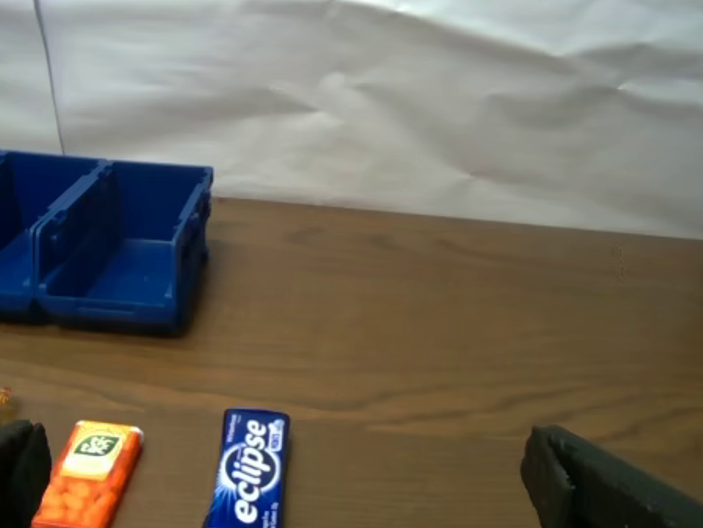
Operator: Taking the orange box @ (86, 462) as the closer one, how much farther is the tray @ (13, 226)?
A: 12.8 cm
B: 19.8 cm
Robot: B
Operator: Check if pixel (111, 253) is closer to camera than pixel (152, 522).
A: No
B: Yes
Robot: A
Operator: Camera-to-blue pack @ (248, 477) range?
A: 15.8 cm
B: 9.8 cm
C: 6.1 cm
D: 25.5 cm
Robot: D
Operator: Find the depth of pixel (697, 450).
A: 21.5 cm
B: 36.0 cm
C: 12.8 cm
Robot: B
Operator: Based on this photo, what's the distance between the tray @ (13, 226) and the blue pack @ (248, 477)?
A: 24.8 cm
B: 35.7 cm
C: 17.2 cm
D: 12.0 cm
Robot: B
Operator: Using depth, how far is the orange box @ (86, 462) from pixel (248, 342)?
A: 22.6 cm
B: 15.1 cm
C: 34.0 cm
Robot: B
